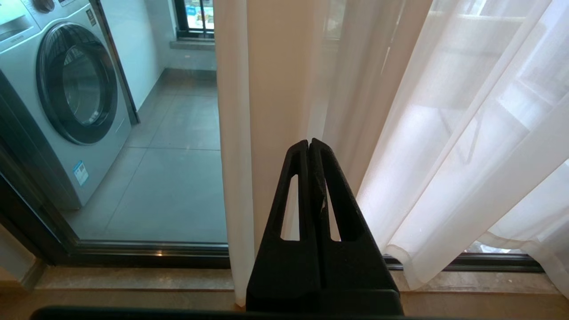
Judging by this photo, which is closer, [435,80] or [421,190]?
[435,80]

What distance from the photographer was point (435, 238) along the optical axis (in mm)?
884

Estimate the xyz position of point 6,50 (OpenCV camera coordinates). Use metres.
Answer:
(-0.781, -0.312, 0.786)

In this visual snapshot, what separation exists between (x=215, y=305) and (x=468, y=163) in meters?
0.88

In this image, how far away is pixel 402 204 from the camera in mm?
760

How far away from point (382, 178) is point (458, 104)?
9.40 inches

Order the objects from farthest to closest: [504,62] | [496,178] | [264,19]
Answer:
[496,178] → [504,62] → [264,19]

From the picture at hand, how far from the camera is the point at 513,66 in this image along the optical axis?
49.3 centimetres

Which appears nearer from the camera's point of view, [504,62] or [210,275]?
[504,62]

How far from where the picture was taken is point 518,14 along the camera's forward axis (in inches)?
16.56

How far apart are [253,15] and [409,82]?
0.29 m

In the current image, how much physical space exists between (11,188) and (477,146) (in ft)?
3.97

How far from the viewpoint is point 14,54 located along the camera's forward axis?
0.78 m

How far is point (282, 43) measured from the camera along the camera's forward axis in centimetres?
35.7

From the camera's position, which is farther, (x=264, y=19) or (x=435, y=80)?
(x=435, y=80)

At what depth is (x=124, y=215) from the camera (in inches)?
46.52

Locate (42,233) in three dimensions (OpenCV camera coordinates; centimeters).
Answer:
(-79.7, 23.1, 92.2)

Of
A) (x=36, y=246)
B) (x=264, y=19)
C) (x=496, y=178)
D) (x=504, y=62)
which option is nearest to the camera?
(x=264, y=19)

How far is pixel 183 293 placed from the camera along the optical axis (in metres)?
0.99

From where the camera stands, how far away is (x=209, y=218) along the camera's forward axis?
1.21 metres

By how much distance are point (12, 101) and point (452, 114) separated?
1.12 m

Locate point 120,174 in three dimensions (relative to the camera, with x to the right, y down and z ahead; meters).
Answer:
(-0.690, 0.051, 1.174)

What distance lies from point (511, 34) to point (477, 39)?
0.05m
